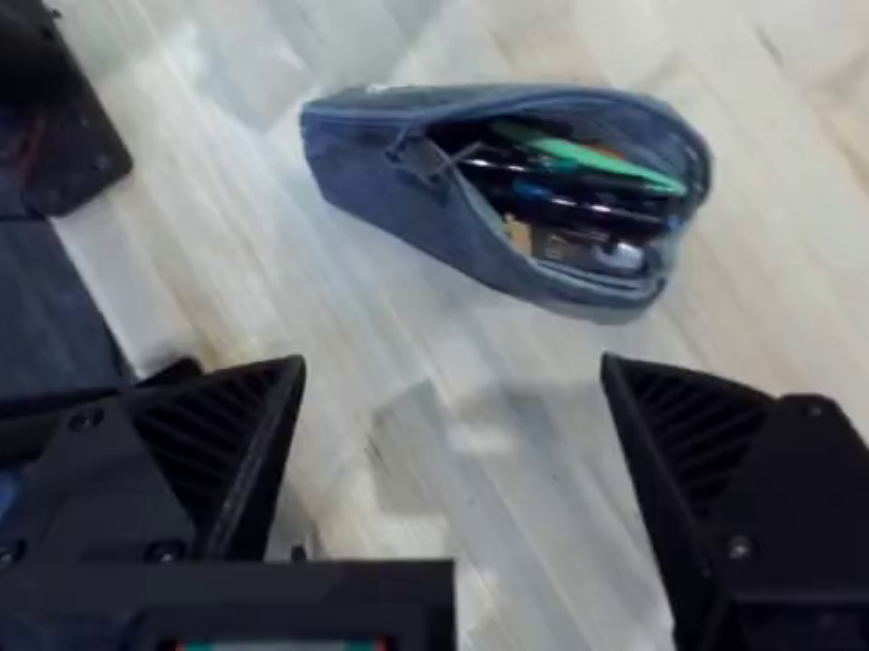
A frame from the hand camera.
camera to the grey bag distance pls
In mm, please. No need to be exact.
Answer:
366
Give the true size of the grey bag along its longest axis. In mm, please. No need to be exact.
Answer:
220
